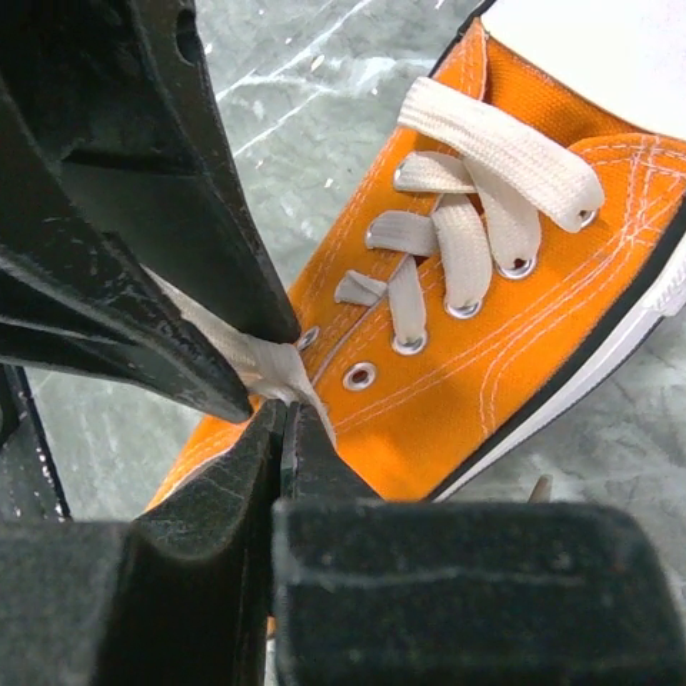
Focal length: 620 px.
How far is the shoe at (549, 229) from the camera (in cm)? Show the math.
Real span: about 8.4 cm
Edge pixels: (392, 136), (679, 306)
Apparent span = sqrt((679 - 392)^2 + (306 - 136)^2) = 334 px
Depth = focal length * real span / apparent span = 620 * 8.4 / 334 = 15.6 cm
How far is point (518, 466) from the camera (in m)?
0.186
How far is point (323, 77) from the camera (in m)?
0.238
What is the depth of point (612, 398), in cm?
17.1
